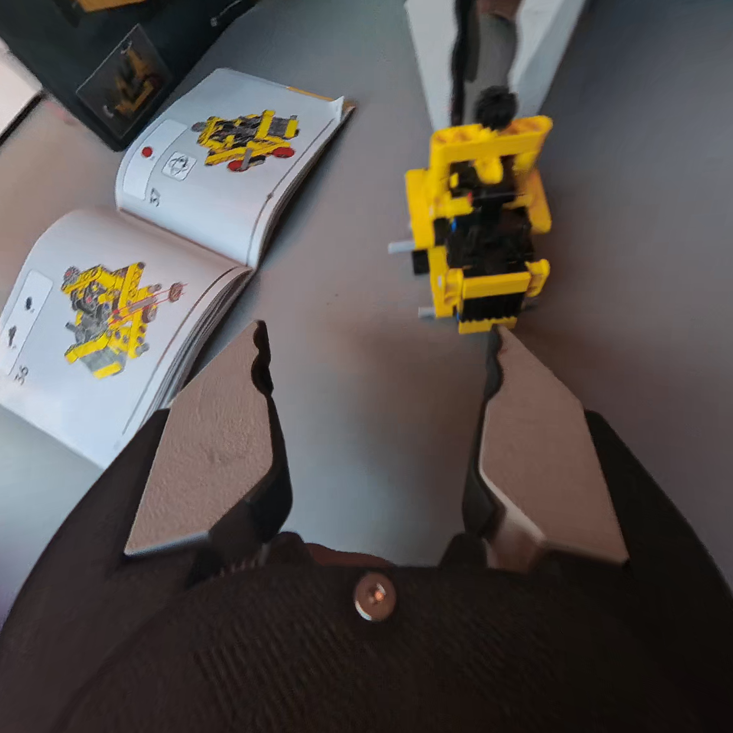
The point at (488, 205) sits 12 centimeters from the camera.
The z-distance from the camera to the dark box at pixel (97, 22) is 18 centimeters.
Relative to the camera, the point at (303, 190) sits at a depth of 20 centimeters.
